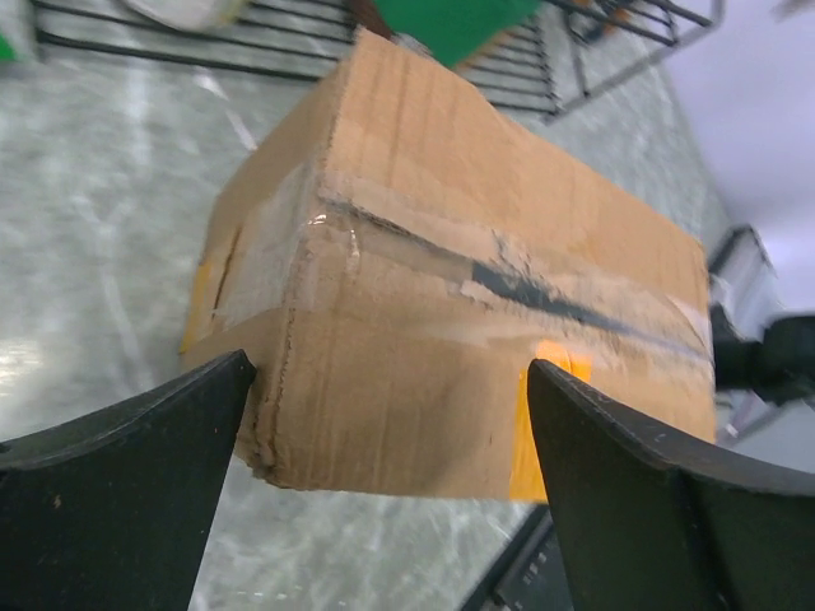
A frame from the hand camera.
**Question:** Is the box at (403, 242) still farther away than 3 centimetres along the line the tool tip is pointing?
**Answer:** yep

